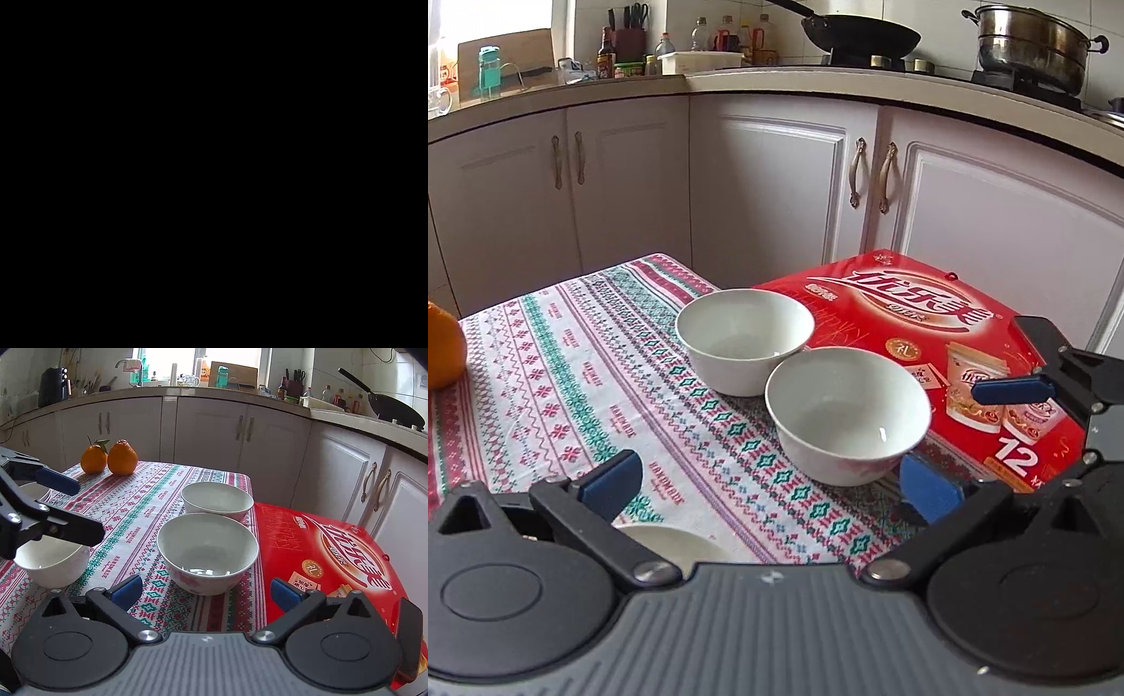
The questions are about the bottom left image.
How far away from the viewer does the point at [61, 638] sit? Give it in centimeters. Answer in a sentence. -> The distance from the camera to the point at [61, 638] is 4.2 cm.
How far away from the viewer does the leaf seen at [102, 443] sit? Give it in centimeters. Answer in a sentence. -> The distance from the camera to the leaf seen at [102, 443] is 43.9 cm.
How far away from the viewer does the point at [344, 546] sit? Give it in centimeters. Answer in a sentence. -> The distance from the camera to the point at [344, 546] is 33.5 cm.
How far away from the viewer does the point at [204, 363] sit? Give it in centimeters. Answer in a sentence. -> The distance from the camera to the point at [204, 363] is 109.7 cm.
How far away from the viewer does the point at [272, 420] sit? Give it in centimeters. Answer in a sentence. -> The distance from the camera to the point at [272, 420] is 92.3 cm.
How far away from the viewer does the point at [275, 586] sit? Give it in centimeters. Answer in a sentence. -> The distance from the camera to the point at [275, 586] is 12.3 cm.
